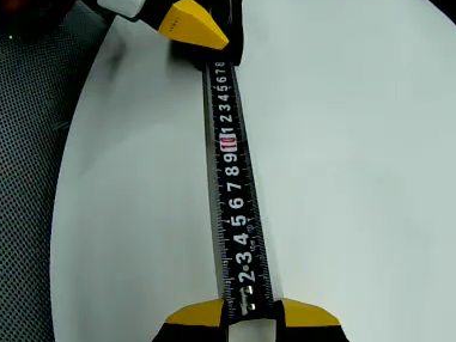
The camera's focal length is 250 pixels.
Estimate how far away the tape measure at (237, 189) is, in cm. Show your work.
Real size: about 2.3 cm
Edges: (211, 194), (253, 187)
Size in pixels = sqrt((253 - 211)^2 + (194 - 187)^2) = 43 px
Depth = focal length * real size / size in pixels = 250 * 2.3 / 43 = 13.4 cm
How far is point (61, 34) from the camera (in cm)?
20.1
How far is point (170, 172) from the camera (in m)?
0.154
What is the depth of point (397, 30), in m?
0.226
